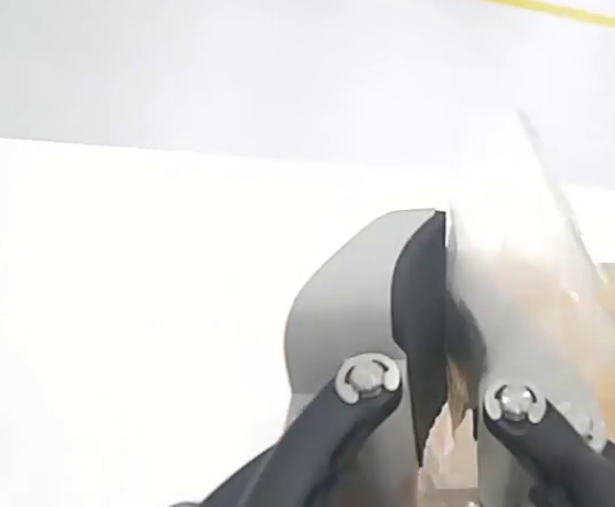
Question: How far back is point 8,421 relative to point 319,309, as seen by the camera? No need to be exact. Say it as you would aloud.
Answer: twenty-eight centimetres

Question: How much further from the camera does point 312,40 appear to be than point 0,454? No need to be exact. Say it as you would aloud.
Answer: one hundred forty-three centimetres

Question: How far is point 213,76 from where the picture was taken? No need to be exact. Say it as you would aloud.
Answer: one hundred sixty-two centimetres

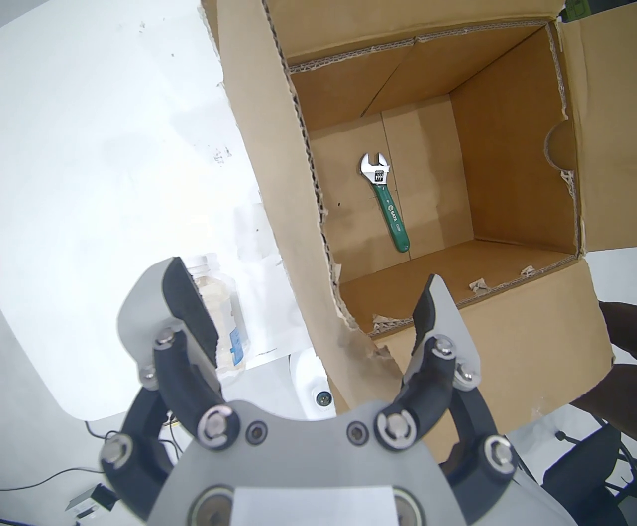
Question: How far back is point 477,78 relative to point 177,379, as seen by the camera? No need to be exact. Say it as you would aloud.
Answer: twenty-one centimetres

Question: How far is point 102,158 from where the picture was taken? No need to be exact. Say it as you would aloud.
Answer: thirty-one centimetres

